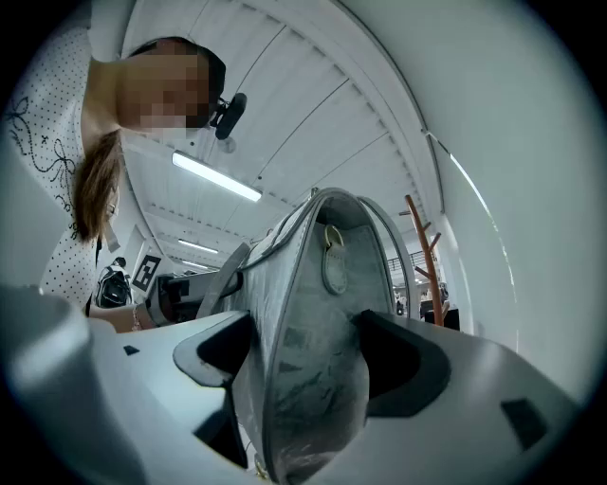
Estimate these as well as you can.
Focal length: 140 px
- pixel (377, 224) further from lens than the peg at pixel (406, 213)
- yep
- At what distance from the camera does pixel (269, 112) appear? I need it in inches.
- I'd estimate 45.6 in.
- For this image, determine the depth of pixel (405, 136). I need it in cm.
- The camera is 108.9 cm from pixel (405, 136).
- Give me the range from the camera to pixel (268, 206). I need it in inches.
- About 94.1 in.
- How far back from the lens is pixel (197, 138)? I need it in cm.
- Close to 130.6 cm.
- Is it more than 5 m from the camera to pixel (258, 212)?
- nope
